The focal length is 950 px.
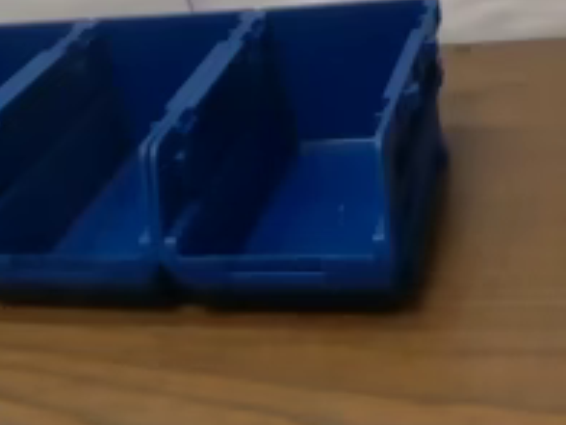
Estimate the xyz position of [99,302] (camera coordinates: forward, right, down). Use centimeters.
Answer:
(44.6, -8.2, 4.0)

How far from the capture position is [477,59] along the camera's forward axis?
58.7 centimetres

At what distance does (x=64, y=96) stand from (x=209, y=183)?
116 mm

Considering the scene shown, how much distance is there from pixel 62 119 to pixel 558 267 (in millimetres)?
260

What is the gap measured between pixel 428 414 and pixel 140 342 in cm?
13.5

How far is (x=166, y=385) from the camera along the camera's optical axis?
39.0cm

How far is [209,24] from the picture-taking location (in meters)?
0.517

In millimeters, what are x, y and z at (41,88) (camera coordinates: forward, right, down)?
(480, -118, -62)

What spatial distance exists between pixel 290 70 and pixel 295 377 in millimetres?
192

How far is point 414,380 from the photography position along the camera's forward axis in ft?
1.189

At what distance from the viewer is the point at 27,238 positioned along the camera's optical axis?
0.470 metres

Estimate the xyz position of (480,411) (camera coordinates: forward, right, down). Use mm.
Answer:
(341, 72, 72)

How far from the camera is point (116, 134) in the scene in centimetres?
54.2

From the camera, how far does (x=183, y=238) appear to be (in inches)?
15.86

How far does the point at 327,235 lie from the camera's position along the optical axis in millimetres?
450

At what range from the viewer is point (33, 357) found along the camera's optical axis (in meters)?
0.423

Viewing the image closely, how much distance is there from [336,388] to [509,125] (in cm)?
21.0

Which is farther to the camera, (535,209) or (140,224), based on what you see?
(140,224)

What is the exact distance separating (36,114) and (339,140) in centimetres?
15.8
